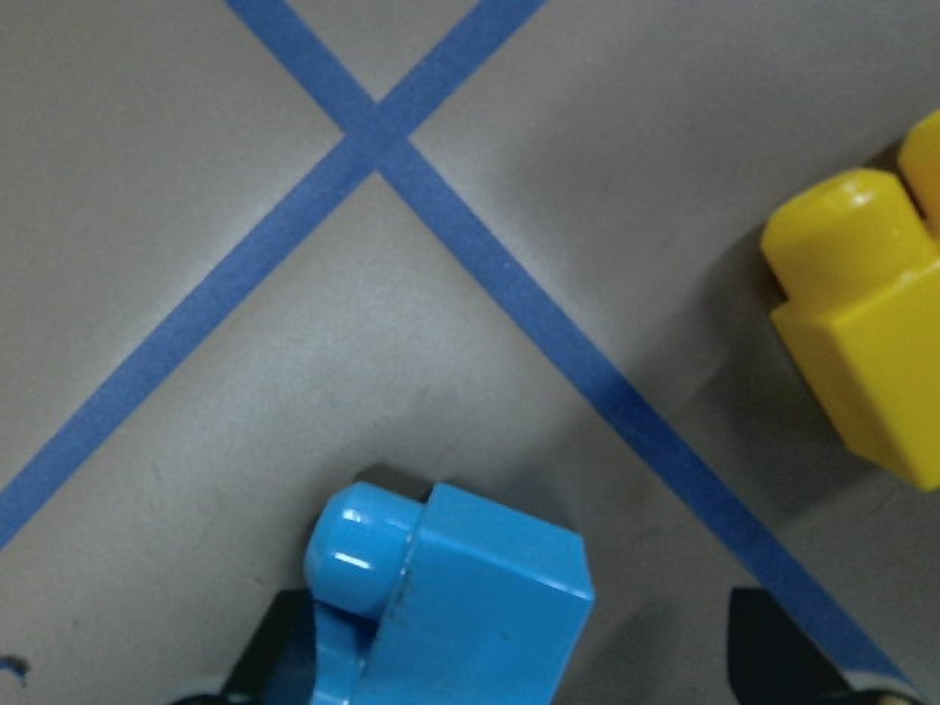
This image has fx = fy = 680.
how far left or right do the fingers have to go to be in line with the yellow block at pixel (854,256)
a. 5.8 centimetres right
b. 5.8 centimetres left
a
